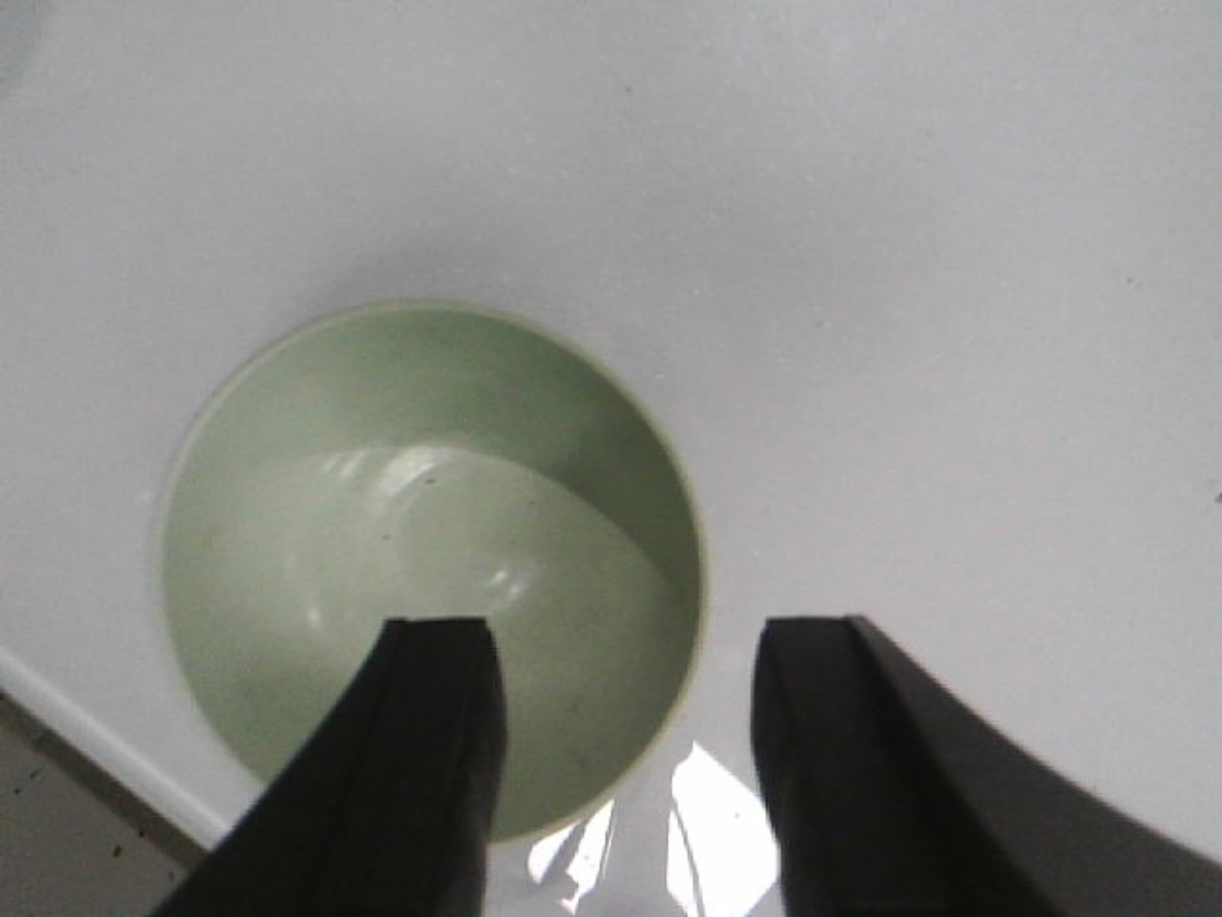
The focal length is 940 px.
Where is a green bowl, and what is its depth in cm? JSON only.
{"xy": [417, 459], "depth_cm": 27.7}
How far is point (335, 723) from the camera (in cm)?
9.1
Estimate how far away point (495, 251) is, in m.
0.276
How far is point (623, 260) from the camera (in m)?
0.274
